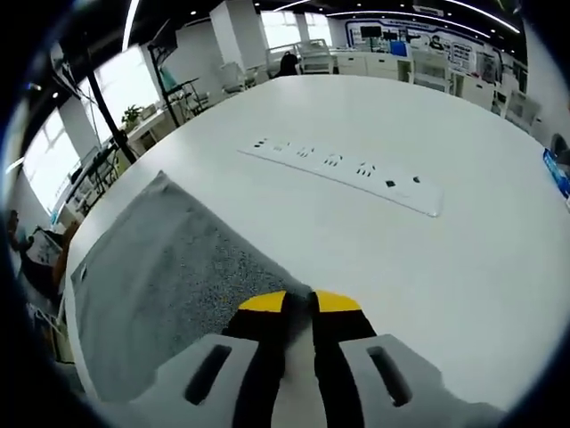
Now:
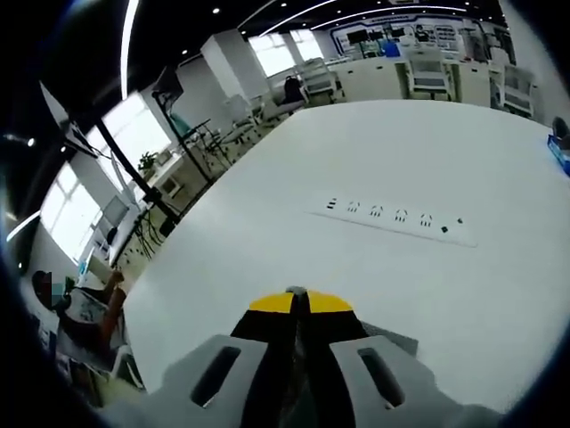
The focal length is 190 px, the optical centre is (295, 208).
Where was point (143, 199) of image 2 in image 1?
[110, 140]
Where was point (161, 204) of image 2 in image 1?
[126, 149]
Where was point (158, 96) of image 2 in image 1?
[153, 50]
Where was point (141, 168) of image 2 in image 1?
[124, 120]
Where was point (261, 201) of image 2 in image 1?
[201, 141]
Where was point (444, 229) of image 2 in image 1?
[390, 184]
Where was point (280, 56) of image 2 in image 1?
[288, 34]
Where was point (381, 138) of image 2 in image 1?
[345, 99]
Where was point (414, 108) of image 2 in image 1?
[396, 86]
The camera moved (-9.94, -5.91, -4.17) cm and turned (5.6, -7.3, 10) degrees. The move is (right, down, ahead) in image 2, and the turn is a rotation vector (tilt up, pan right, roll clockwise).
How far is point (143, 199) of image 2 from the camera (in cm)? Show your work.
Same point in image 1: (110, 140)
Lens distortion: too large to triangulate
Depth ≈ 61.1 cm
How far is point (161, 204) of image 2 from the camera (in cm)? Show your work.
Same point in image 1: (126, 149)
Lens distortion: too large to triangulate
Depth ≈ 68.3 cm
